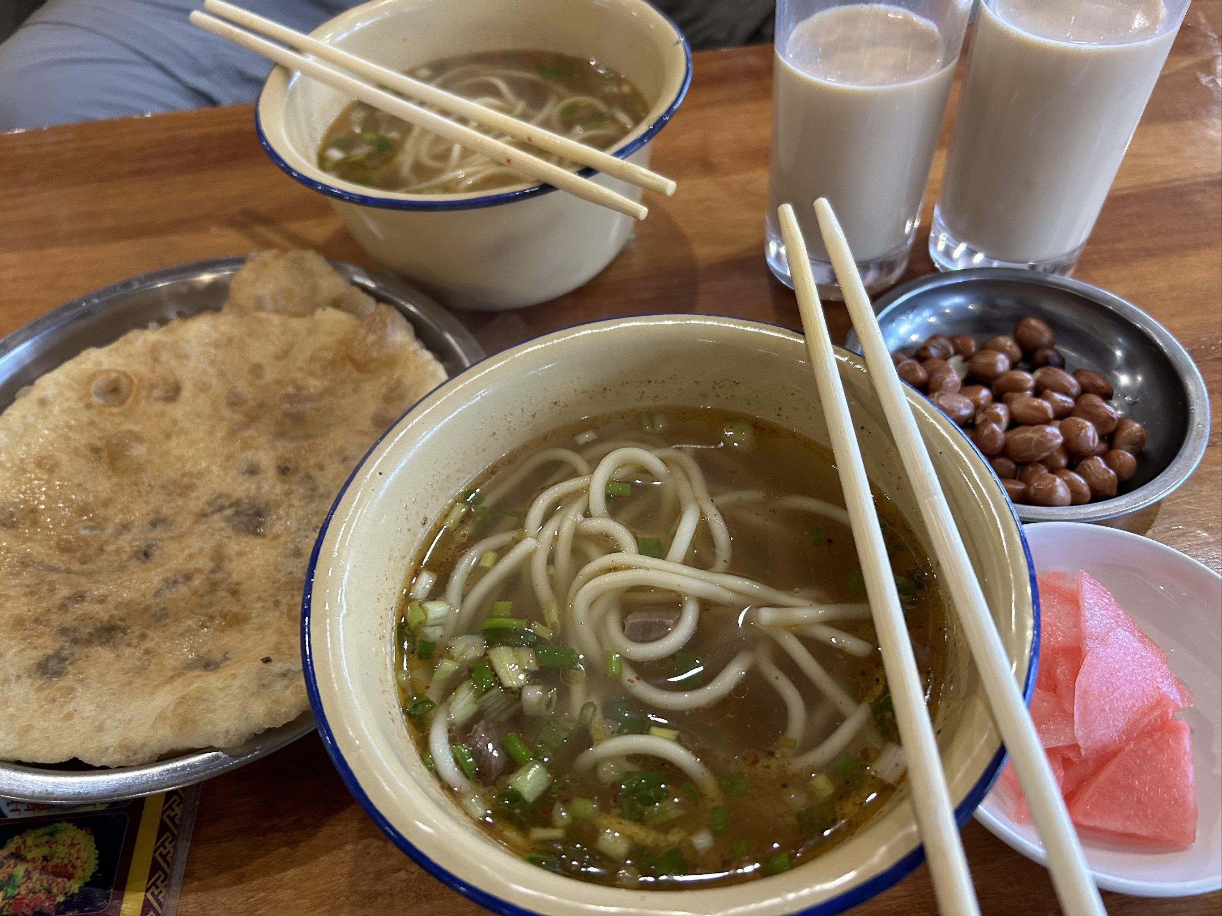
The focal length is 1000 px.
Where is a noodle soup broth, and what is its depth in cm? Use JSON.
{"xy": [660, 652], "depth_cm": 27.0}
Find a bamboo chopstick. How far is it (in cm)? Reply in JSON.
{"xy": [425, 116], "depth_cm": 33.1}
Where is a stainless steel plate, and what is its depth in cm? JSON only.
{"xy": [1082, 346], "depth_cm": 35.9}
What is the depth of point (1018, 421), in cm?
33.6
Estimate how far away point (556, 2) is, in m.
0.41
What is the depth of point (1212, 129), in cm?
44.3
